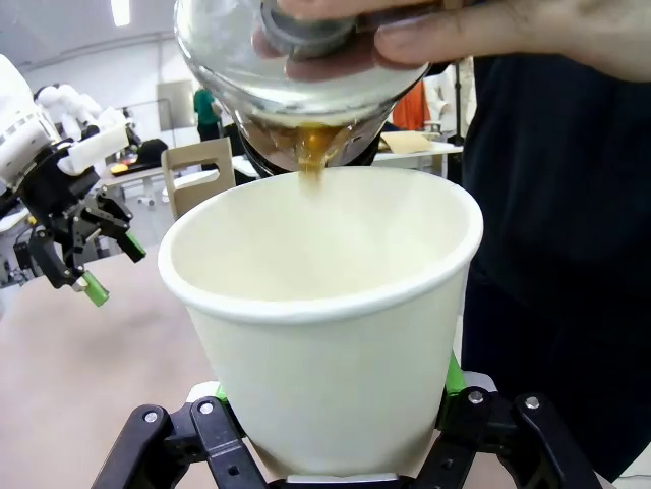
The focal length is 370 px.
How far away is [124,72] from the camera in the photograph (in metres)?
4.902

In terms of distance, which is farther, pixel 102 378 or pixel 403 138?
pixel 403 138

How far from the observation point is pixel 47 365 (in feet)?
1.244

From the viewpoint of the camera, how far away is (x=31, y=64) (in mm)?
3946

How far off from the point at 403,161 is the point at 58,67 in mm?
5884

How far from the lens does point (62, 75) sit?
4.376 meters

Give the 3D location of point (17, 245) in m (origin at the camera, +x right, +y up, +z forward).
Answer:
(-1.664, 0.038, 1.509)

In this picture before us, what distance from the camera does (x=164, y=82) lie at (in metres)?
5.272

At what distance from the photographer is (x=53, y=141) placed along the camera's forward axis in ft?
0.974

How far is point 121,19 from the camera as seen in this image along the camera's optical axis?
376.2 centimetres

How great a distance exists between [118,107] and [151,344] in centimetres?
609.0

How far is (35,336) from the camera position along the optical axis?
43.8cm

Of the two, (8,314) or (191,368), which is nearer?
(191,368)

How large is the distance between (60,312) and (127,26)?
5498 millimetres

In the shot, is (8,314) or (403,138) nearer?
(8,314)

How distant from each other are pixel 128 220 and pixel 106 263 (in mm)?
348

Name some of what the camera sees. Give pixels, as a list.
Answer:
- cup [326, 347]
- jug [305, 71]

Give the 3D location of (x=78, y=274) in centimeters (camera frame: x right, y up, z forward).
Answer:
(-25.6, -2.3, 32.5)
